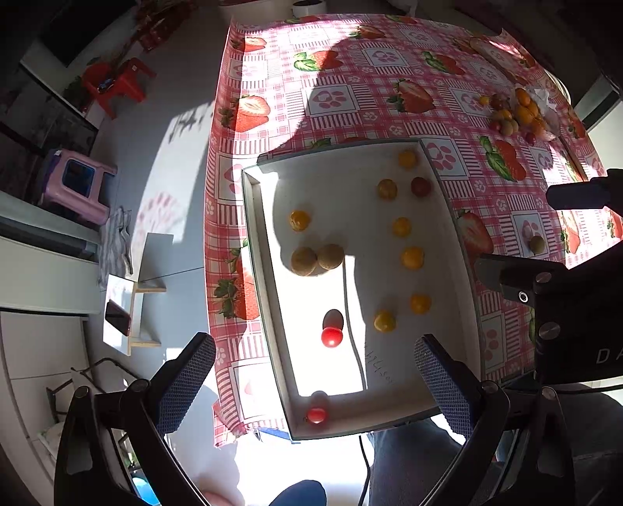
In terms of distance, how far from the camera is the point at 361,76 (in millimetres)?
294

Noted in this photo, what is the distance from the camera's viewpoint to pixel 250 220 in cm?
24.0

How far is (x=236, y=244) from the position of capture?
25.2 centimetres

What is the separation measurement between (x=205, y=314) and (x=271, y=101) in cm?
75.7

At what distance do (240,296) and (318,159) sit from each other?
0.172 metres

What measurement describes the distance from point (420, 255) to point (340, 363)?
0.443 ft

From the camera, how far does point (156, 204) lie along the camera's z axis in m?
0.923

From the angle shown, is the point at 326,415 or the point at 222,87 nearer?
the point at 326,415

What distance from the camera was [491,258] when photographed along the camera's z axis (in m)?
0.091

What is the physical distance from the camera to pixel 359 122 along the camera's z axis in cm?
27.7

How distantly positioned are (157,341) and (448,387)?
3.476 feet

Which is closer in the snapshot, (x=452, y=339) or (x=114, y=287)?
(x=452, y=339)

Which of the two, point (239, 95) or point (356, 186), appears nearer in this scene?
point (356, 186)

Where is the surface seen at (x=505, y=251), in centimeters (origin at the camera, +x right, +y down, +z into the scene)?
(24.4, -1.8, 23.5)

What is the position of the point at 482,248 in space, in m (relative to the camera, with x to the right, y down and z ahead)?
(0.203, -0.020, 0.239)

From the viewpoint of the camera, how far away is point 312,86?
0.296m

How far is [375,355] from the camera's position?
22.8 cm
